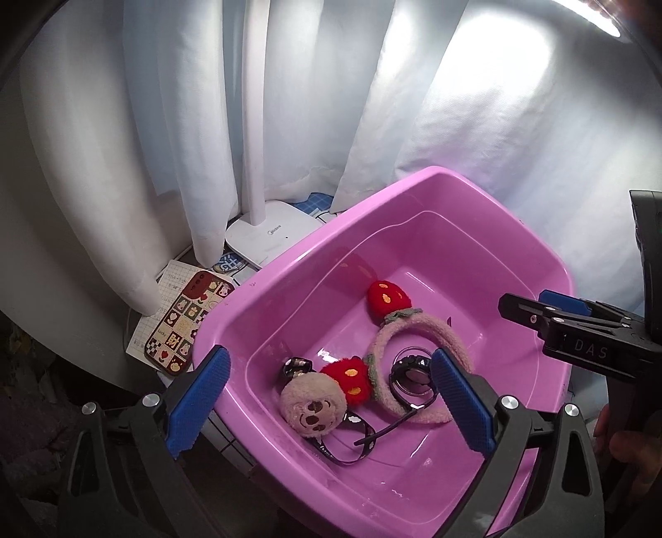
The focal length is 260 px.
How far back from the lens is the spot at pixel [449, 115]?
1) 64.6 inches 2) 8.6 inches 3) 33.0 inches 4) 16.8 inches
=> 2
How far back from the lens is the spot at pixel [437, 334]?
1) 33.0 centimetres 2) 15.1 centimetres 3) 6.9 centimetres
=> 1
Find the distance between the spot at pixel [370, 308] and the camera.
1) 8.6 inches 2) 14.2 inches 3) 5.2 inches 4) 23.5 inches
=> 2
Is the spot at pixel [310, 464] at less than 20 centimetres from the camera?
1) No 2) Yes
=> 2
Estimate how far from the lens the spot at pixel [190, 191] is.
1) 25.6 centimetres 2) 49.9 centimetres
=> 1
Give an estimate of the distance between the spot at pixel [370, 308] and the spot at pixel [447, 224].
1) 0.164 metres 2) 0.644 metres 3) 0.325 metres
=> 1
